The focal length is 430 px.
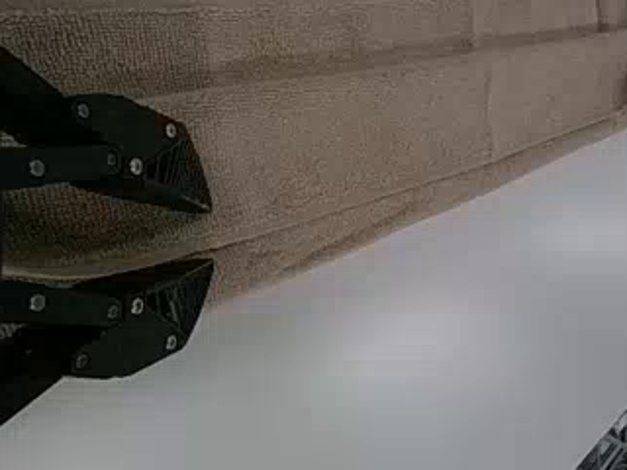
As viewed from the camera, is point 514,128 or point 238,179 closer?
point 238,179

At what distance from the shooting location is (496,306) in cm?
35.4

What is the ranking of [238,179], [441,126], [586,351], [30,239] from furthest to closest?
1. [586,351]
2. [441,126]
3. [238,179]
4. [30,239]

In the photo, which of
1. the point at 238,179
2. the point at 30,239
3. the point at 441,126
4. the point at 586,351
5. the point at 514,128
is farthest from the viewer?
the point at 586,351

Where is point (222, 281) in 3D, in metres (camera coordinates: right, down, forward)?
(-0.045, 0.023, 0.218)

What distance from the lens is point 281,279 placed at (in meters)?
0.238

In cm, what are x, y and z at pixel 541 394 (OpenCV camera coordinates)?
(23.4, 16.4, 41.3)

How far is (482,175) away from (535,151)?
0.070m

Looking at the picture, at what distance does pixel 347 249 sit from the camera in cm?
25.4

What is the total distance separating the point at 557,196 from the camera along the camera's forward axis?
0.378m

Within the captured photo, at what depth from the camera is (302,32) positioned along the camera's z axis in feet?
0.748

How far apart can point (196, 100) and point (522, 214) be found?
28.4cm

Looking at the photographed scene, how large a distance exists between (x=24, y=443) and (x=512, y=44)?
0.385 metres

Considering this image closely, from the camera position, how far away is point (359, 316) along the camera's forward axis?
11.03 inches

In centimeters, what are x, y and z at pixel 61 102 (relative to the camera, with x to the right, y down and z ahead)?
(-7.5, -4.0, 13.6)

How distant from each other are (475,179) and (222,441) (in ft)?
0.788

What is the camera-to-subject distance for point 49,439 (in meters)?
0.202

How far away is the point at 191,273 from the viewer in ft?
0.578

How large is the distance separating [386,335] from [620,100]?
1.130ft

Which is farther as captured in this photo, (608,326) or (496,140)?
(608,326)

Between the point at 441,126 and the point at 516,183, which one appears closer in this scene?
the point at 441,126

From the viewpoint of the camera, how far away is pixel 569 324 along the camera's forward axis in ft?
1.384

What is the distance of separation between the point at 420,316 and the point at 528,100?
0.635 feet
